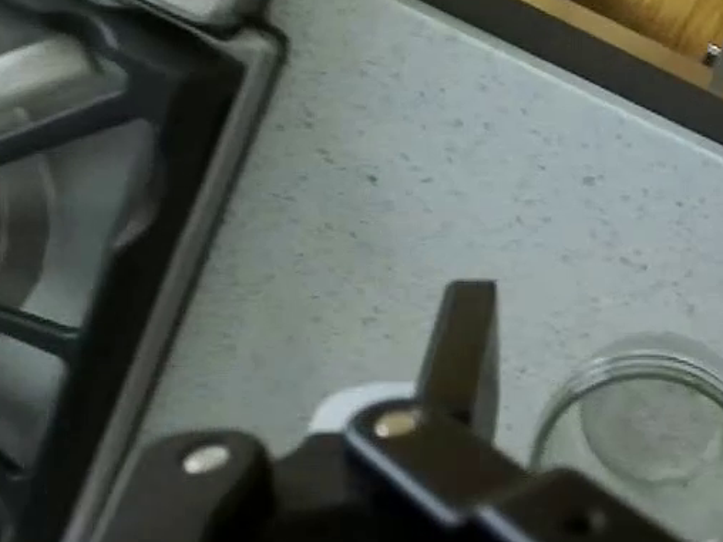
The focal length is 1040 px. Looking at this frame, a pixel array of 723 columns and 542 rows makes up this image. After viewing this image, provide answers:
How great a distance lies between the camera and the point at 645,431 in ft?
1.369

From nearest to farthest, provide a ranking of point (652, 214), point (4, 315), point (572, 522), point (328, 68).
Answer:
point (572, 522), point (652, 214), point (328, 68), point (4, 315)

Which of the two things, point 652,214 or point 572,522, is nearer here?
point 572,522

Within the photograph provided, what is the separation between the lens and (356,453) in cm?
11.5

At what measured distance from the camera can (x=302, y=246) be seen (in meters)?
0.447

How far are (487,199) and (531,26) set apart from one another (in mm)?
80

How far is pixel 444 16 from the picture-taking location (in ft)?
1.390

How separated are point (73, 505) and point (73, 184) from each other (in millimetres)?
141

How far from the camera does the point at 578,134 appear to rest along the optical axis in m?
0.398

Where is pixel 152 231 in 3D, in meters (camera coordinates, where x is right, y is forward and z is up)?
(-0.078, 0.428, 0.016)

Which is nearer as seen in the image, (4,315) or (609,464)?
(609,464)

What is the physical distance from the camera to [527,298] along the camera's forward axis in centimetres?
42.1

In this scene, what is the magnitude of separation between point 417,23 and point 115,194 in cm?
16.6

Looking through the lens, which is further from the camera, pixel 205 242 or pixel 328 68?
pixel 205 242

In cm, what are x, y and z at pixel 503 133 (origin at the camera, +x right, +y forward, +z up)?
(5.5, 40.7, 5.4)

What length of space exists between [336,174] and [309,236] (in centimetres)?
2.9

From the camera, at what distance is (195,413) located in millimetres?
481

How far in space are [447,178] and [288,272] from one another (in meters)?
0.080

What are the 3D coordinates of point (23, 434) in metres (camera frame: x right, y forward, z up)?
(-0.151, 0.527, -0.074)

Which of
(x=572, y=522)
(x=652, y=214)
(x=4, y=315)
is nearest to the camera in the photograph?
(x=572, y=522)

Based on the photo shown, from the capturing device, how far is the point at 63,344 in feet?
1.448

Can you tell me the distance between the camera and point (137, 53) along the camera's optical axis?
1.330 feet

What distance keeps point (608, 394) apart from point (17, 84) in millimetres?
258
